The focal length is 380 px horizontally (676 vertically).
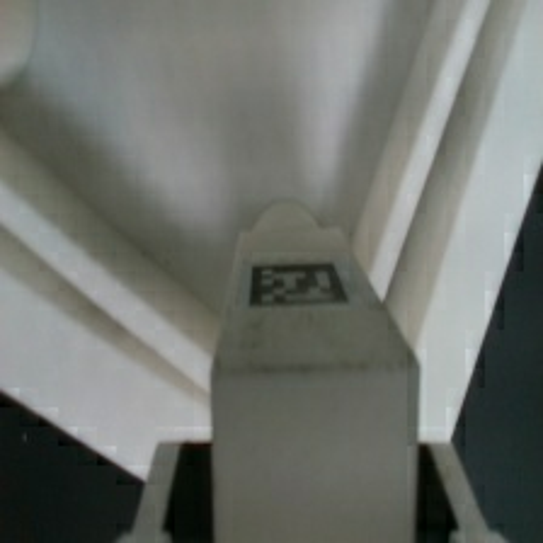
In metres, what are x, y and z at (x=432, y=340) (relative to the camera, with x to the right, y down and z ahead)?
(0.052, 0.014, 0.128)

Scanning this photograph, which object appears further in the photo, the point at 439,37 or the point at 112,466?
the point at 112,466

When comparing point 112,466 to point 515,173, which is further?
point 112,466

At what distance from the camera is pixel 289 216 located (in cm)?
14.5

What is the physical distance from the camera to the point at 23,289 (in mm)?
114

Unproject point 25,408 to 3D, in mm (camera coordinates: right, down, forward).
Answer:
(-96, 31, 148)

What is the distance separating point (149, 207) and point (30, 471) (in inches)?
3.05

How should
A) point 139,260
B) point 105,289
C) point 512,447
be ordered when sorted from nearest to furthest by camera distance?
point 105,289 < point 139,260 < point 512,447

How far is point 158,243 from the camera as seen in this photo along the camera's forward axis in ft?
0.467

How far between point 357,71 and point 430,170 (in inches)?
1.33

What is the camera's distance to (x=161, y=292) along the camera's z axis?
0.429ft

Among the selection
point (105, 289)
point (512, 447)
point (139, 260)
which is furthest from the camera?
point (512, 447)

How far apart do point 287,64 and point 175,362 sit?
71mm

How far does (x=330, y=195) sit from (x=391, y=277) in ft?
0.097

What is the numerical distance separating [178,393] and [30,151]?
0.073 metres

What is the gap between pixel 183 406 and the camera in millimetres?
122

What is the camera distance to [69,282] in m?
0.116

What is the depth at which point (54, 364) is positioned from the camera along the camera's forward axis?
117 mm

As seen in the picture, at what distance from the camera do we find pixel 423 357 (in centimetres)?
12.8

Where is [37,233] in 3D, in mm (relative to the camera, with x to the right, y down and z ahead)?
(-71, -6, 114)

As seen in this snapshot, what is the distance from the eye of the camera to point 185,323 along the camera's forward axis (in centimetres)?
12.7

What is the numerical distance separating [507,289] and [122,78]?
0.157 meters
